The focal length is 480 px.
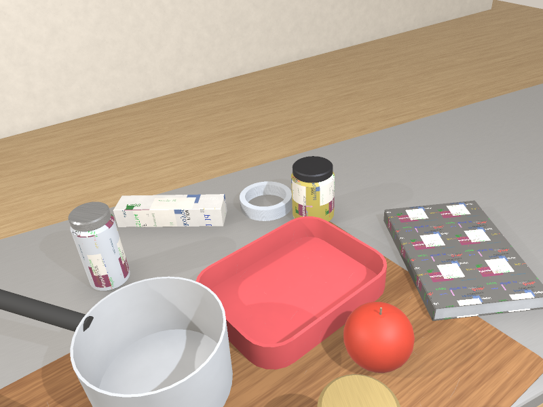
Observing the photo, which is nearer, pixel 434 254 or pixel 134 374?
pixel 134 374

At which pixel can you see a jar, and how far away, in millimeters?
[99,245], 675 millimeters

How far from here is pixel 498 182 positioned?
91.2 centimetres

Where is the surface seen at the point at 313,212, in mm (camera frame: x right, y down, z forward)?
(72, 15, 806)

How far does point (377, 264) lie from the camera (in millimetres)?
704

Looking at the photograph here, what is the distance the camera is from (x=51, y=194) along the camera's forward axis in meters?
2.375

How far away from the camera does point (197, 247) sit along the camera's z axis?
801 mm

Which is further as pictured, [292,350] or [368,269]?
[368,269]

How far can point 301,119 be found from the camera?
115.61 inches

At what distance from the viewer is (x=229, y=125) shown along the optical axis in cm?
292.5

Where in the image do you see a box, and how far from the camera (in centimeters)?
(171, 210), 83.4 centimeters

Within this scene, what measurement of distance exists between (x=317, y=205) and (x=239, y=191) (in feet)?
0.659

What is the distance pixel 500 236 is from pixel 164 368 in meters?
0.531

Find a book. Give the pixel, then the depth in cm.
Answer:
(461, 261), 69.7 cm

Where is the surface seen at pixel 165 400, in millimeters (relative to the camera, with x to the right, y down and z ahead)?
(-105, 195, 474)

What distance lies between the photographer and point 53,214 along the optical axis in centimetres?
222.1

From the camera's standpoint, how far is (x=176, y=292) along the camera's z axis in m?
0.611

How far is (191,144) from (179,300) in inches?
86.59

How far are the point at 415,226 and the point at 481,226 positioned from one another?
10.2 cm

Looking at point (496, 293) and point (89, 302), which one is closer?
point (496, 293)
